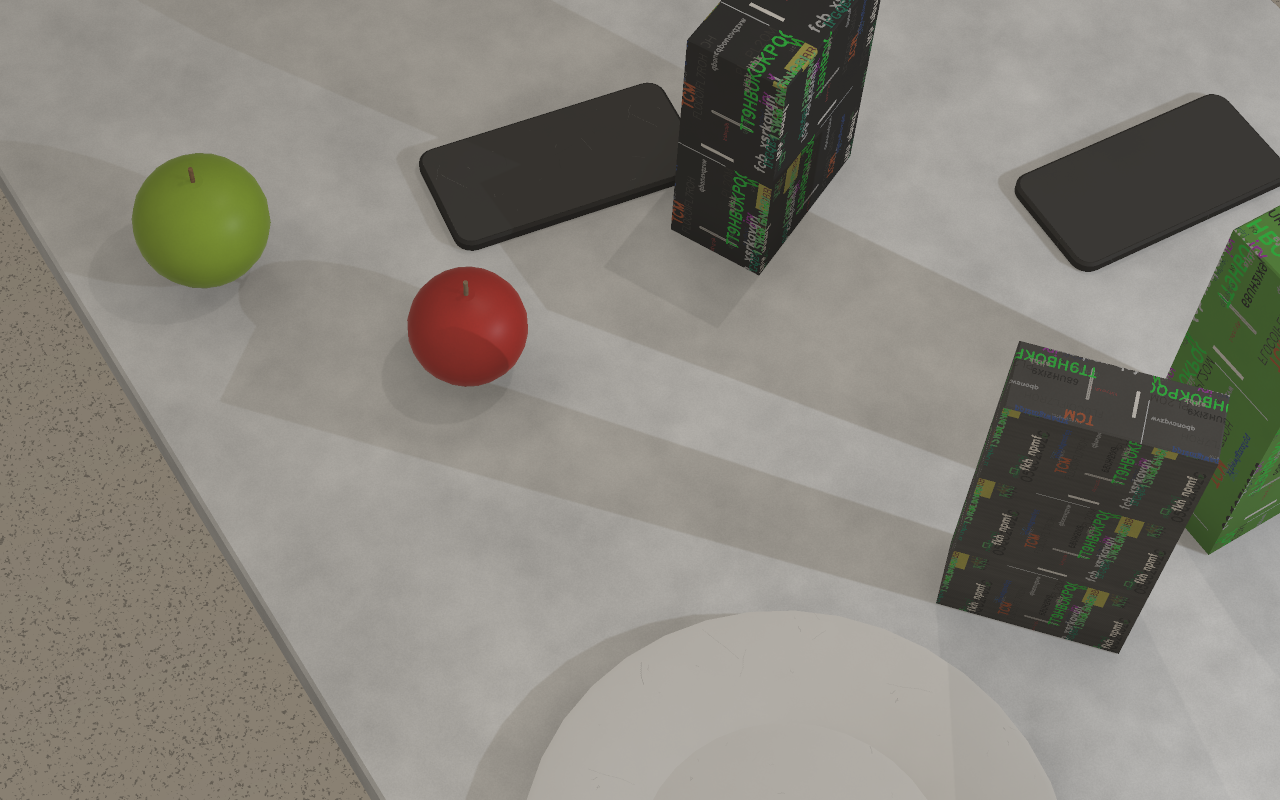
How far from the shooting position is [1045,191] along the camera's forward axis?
3.874ft

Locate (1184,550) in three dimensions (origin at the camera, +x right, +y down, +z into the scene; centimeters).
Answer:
(27.9, 7.7, 106.6)

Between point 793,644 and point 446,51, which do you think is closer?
point 793,644

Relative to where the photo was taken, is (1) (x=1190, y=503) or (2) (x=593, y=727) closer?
(1) (x=1190, y=503)

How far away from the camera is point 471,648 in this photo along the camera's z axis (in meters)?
1.019

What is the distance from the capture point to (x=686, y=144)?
43.27 inches

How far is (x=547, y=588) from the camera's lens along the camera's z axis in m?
1.039

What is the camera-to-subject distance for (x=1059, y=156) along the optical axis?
120.6 centimetres

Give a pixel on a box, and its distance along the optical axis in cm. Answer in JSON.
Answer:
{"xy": [1080, 495], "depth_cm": 92.8}

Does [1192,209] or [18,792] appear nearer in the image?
[1192,209]

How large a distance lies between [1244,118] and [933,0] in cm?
19.8

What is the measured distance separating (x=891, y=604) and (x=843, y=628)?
0.127 ft

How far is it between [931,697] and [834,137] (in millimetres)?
325

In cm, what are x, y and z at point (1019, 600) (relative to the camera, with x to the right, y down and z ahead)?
(18.6, 9.8, 101.7)

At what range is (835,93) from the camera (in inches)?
43.47

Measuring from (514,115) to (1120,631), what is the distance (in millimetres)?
457

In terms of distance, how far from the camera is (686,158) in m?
1.108

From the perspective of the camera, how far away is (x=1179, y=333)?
3.742 ft
